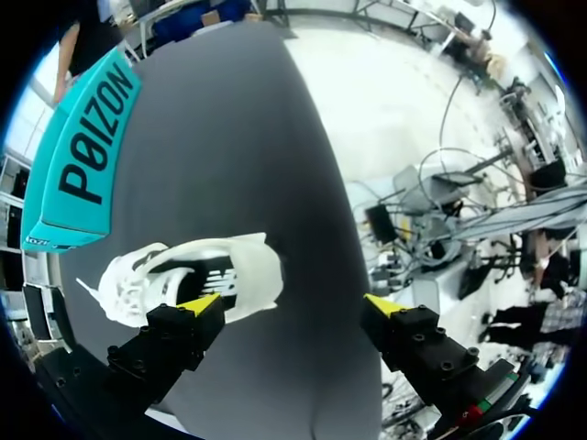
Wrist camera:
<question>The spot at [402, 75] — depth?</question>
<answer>1315 mm</answer>
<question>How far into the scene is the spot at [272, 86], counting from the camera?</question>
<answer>281 mm</answer>
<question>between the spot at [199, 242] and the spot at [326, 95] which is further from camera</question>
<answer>the spot at [326, 95]</answer>
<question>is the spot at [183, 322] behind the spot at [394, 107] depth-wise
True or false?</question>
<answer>false</answer>
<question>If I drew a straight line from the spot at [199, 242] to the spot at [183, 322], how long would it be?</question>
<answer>107 mm</answer>
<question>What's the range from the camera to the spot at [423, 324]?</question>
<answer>61 mm</answer>
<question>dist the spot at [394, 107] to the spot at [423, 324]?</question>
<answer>1713 mm</answer>
